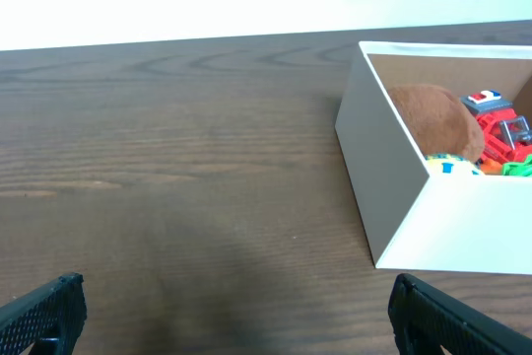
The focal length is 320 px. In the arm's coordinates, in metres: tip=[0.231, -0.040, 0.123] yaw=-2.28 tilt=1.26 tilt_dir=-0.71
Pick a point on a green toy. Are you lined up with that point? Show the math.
Green toy: pixel (531, 168)
Spot straight below the gripper: below the image
Error right in the image: about 0.208 m
Error up in the image: about 0.119 m
Image right, in the arm's axes = (cos(yaw), sin(yaw)) = (cos(-2.28), sin(-2.28)) = (-0.651, -0.759)
Image up, in the arm's axes = (-sin(yaw), cos(yaw)) = (0.759, -0.651)
Move = error right * image right + error up * image up = 0.208 * (-0.651, -0.759) + 0.119 * (0.759, -0.651) = (-0.045, -0.235) m
Target = tip + move = (0.231, -0.040) + (-0.045, -0.235) = (0.186, -0.275) m
Length of the move = sqrt((-0.045)^2 + (-0.235)^2) = 0.239 m
Lined up (within 0.02 m)? 0.239 >= 0.02, so no
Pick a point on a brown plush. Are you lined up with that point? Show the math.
Brown plush: pixel (443, 127)
Spot straight below the gripper: below the image
Error right in the image: about 0.166 m
Error up in the image: about 0.162 m
Image right, in the arm's axes = (cos(yaw), sin(yaw)) = (cos(-2.28), sin(-2.28)) = (-0.651, -0.759)
Image up, in the arm's axes = (-sin(yaw), cos(yaw)) = (0.759, -0.651)
Move = error right * image right + error up * image up = 0.166 * (-0.651, -0.759) + 0.162 * (0.759, -0.651) = (0.015, -0.231) m
Target = tip + move = (0.231, -0.040) + (0.015, -0.231) = (0.246, -0.271) m
Length of the move = sqrt(0.015^2 + (-0.231)^2) = 0.231 m
Lined up (within 0.02 m)? 0.231 >= 0.02, so no
